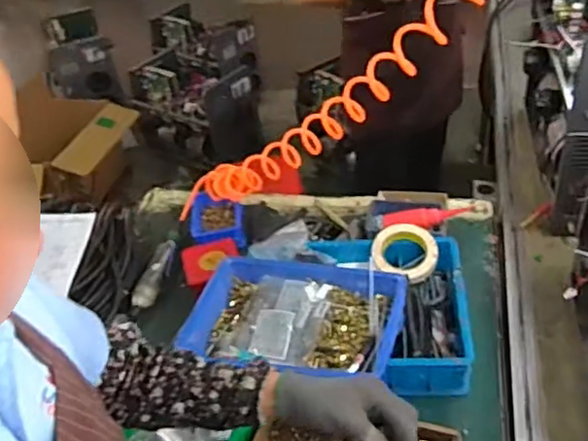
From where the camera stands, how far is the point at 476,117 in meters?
2.76

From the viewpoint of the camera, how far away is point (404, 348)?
3.090ft

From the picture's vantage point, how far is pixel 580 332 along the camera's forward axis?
994mm

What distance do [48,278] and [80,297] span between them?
69 mm

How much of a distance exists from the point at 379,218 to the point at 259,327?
36.9 centimetres

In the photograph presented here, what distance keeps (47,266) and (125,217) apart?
0.22 meters

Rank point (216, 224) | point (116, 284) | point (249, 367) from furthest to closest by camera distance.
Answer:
point (216, 224) → point (116, 284) → point (249, 367)

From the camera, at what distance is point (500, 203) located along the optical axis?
1.32m

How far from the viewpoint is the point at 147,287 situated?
3.835 feet

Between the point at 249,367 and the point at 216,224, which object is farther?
the point at 216,224

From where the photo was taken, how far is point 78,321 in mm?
634

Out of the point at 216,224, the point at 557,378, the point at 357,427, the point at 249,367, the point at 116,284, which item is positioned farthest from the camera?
the point at 216,224

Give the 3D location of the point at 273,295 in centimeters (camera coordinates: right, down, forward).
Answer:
(-3.2, 11.9, 97.4)

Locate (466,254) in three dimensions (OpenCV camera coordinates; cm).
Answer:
(32.6, 6.3, 114.4)

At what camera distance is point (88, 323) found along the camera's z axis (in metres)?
0.66

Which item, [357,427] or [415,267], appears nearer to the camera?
[357,427]

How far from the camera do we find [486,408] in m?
0.90

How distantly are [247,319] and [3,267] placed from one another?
2.044 ft

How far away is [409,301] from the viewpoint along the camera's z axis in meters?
0.98

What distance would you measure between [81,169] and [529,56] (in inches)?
71.54

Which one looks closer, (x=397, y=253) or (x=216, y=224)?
(x=397, y=253)

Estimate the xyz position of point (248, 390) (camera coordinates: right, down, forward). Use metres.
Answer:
(-0.049, 0.183, 0.663)

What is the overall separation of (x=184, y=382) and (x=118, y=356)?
0.08 m
